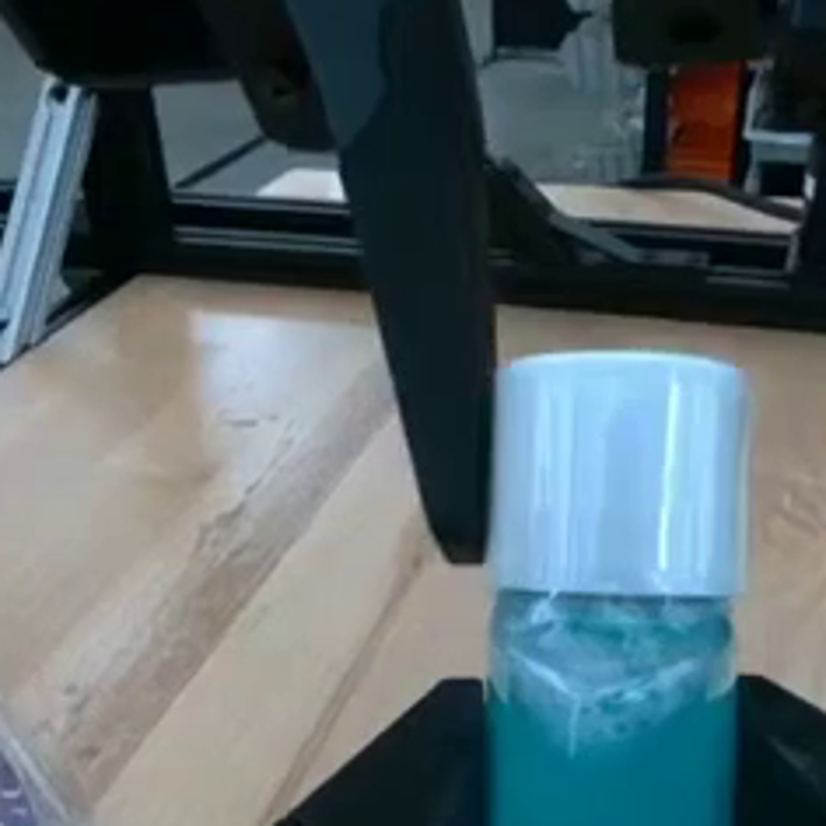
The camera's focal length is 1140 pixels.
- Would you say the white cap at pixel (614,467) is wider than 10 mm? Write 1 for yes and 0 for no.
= 1
